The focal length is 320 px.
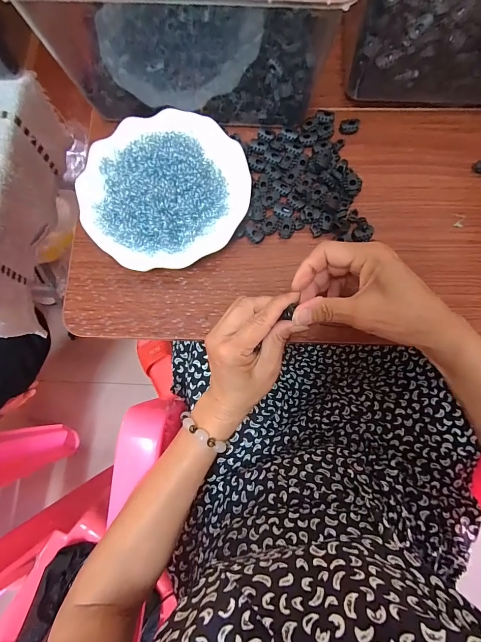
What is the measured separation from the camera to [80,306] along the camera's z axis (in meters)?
0.349

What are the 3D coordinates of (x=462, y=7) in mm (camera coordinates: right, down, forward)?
(207, -292, 295)

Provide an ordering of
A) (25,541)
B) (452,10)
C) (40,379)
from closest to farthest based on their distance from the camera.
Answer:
(452,10), (25,541), (40,379)

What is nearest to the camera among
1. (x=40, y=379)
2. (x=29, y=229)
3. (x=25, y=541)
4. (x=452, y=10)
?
(x=452, y=10)

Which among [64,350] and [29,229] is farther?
[64,350]

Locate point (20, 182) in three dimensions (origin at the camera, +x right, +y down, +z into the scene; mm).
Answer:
(-310, -195, 445)

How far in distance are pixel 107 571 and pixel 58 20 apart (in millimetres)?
692

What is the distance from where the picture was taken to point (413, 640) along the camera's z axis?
0.578ft

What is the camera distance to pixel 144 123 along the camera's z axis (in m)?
0.361

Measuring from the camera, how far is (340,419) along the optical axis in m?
0.451

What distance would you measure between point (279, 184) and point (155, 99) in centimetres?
17.9

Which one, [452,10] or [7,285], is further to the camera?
[7,285]

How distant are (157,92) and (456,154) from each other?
35.7 centimetres

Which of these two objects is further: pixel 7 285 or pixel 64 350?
pixel 64 350

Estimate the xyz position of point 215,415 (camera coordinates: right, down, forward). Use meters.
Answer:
(-0.024, 0.090, 0.301)

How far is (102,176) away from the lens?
35.2 centimetres

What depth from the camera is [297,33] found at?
356mm

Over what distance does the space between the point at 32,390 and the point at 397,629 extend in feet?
2.929

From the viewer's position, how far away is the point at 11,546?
1.331ft

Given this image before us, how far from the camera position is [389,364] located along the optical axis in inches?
19.57

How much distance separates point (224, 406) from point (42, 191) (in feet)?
1.507

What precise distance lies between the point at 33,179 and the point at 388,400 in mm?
615

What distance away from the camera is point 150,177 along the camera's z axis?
331 mm
